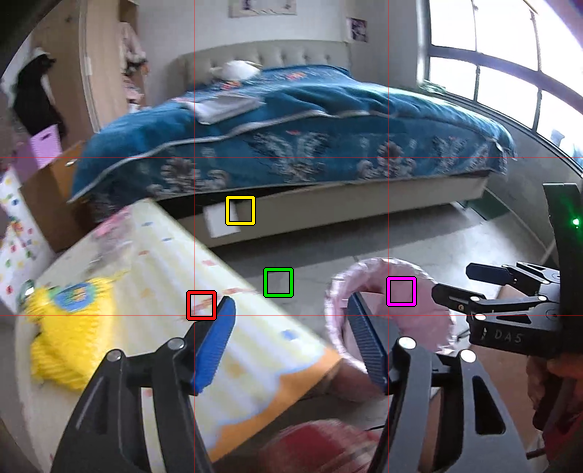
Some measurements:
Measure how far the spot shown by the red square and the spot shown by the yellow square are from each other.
Roughly 43.9 centimeters
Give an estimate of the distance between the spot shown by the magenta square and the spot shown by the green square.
Roughly 41.1 centimeters
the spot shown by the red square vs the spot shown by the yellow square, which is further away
The spot shown by the yellow square
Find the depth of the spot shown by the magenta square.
Roughly 45.2 centimeters
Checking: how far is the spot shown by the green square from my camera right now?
Roughly 74.7 centimeters
